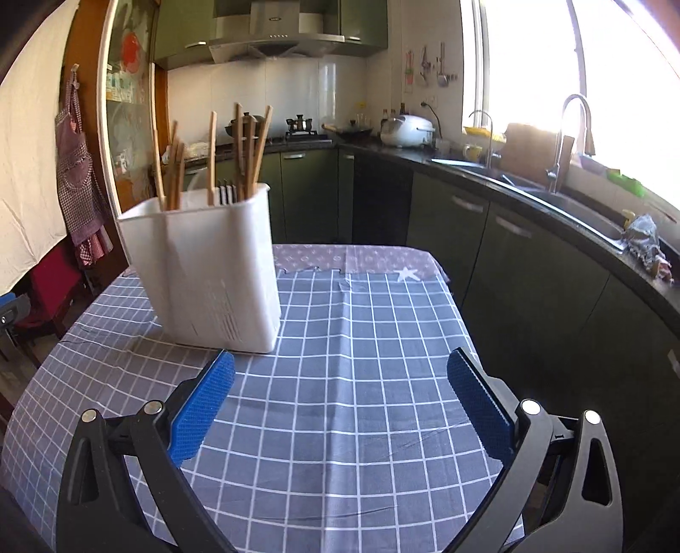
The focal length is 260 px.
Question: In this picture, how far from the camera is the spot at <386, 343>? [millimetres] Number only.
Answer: 267

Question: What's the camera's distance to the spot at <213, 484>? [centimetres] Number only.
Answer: 13.6

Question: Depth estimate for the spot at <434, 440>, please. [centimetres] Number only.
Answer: 17.2

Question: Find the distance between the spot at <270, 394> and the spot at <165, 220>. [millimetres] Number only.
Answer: 171

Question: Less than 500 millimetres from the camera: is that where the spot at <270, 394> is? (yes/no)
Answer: Yes.

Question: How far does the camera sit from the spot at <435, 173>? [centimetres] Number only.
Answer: 80.9

